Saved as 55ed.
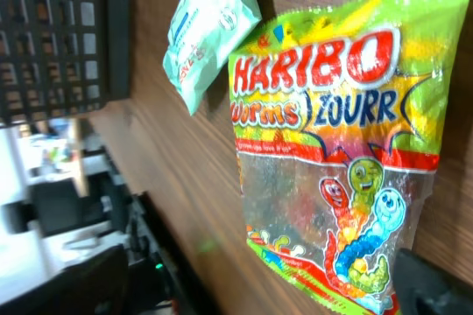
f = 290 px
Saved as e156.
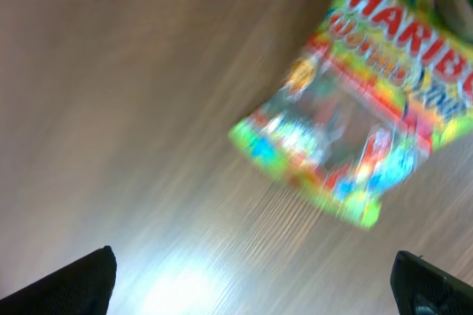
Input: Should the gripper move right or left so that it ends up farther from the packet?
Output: left
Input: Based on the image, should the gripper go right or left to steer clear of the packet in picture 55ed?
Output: left
